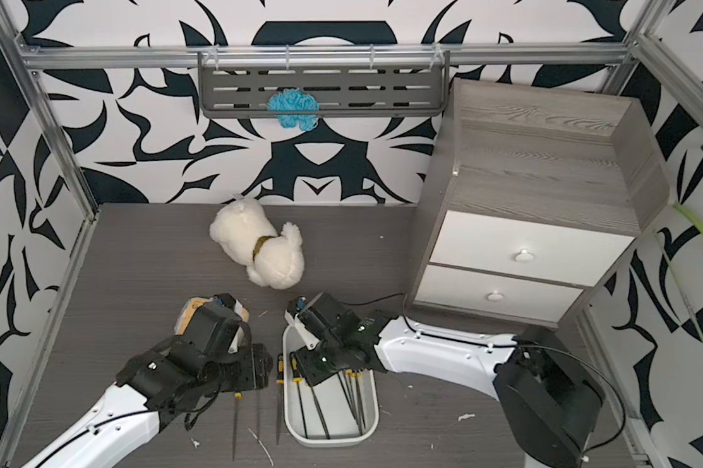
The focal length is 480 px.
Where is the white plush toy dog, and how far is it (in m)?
(274, 259), 1.017 m
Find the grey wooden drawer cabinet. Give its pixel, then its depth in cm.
(529, 193), 81.1 cm
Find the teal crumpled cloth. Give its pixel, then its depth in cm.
(297, 99), 92.0 cm
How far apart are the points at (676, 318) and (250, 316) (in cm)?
78.6
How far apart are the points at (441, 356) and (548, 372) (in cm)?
11.6
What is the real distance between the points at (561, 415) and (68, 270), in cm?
107.3
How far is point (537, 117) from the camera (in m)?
0.905
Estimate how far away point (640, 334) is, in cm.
94.1
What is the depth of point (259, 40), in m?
0.926
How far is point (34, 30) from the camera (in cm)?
91.3
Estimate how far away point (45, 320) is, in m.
1.069
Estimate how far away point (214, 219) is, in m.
1.063
